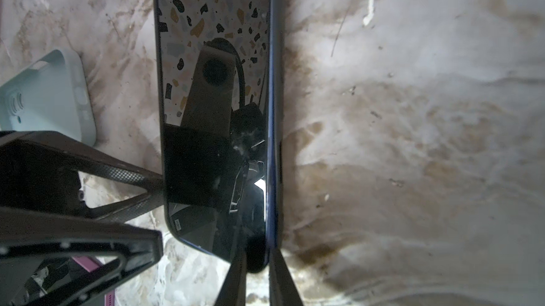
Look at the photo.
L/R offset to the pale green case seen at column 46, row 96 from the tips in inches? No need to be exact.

7 inches to the left

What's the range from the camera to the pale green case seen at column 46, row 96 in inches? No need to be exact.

7 inches

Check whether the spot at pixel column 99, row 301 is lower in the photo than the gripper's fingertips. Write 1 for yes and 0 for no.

1

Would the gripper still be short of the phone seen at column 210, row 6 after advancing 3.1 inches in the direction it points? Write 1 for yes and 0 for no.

0

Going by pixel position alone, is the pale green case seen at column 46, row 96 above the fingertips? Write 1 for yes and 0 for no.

1

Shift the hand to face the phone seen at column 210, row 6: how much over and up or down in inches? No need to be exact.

1 inch to the left and 4 inches up

